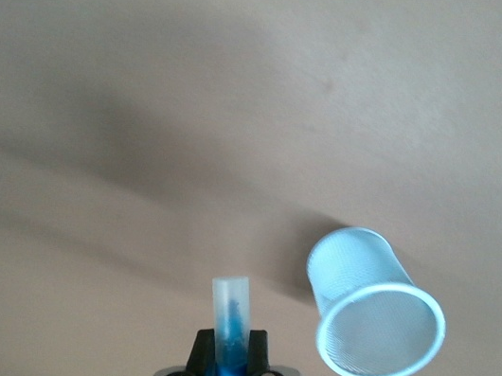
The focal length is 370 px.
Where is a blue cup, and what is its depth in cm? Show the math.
Position in the image: (381, 331)
Edges: (312, 248), (414, 372)
Apparent span = sqrt((414 - 312)^2 + (372 - 248)^2) = 161 px
Real span: about 12.4 cm
Depth = focal length * real span / apparent span = 370 * 12.4 / 161 = 28.5 cm
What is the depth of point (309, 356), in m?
0.389
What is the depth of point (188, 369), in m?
0.124
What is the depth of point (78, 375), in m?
0.399
